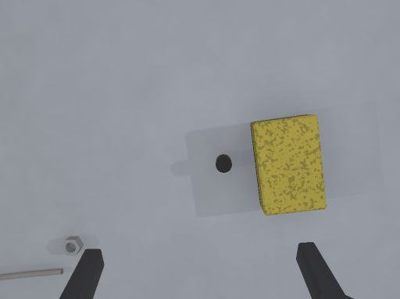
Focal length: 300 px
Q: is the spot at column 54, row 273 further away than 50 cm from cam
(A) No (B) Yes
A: A
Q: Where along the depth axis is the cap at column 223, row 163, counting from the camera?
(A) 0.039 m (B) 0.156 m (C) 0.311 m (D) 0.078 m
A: C
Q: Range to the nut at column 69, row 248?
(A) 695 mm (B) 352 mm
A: B
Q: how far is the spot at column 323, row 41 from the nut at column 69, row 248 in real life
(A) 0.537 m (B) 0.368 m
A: B
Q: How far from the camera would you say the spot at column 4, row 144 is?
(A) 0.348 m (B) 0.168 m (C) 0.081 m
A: A
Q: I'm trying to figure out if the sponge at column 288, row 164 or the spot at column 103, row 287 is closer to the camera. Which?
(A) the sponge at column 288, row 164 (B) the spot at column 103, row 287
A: A
